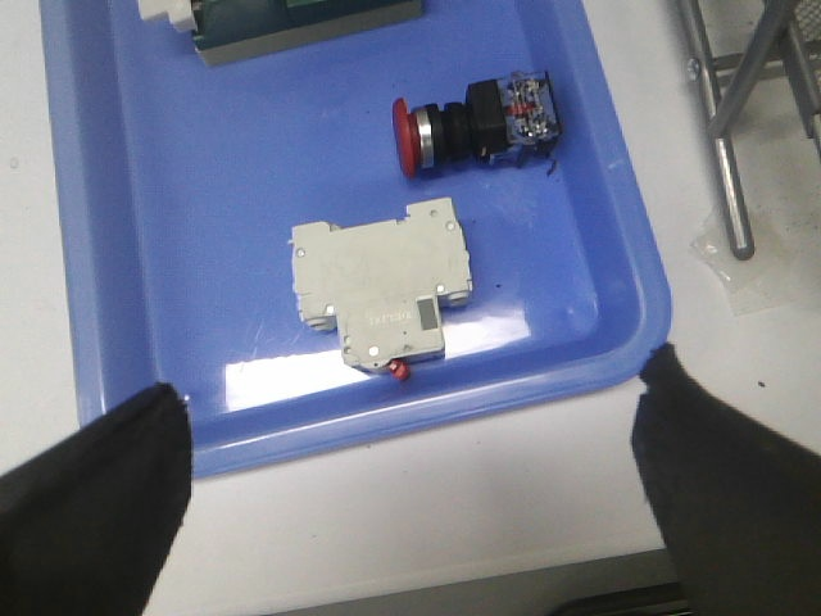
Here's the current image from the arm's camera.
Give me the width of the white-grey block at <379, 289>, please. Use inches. About 3.0 inches, judging by the image.
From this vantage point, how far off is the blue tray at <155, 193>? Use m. Approximately 0.324 metres.
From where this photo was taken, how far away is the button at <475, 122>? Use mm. Depth: 291 millimetres.
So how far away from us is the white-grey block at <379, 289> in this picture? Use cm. 27.0 centimetres or so.
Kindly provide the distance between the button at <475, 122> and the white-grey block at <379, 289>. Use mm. My estimate is 91 millimetres.
